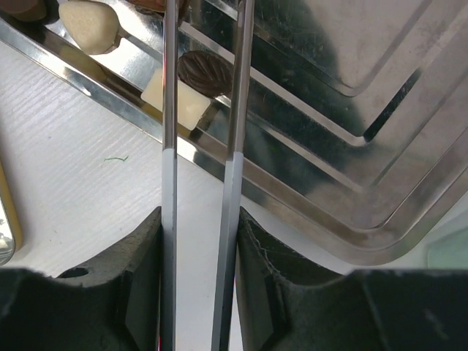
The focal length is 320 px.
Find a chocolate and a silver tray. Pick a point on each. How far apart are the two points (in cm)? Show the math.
Chocolate: at (203, 69), depth ≈ 17.8 cm
Silver tray: at (379, 128), depth ≈ 19.4 cm
Difference in the image plane ≈ 11.3 cm
Depth difference = 19.4 − 17.8 = 1.6 cm
Total distance = √(difference in the image plane² + depth difference²) = √(11.3² + 1.6²) = 11.4 cm
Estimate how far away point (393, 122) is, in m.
0.193
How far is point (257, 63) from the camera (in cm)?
18.9
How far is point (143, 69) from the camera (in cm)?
19.4
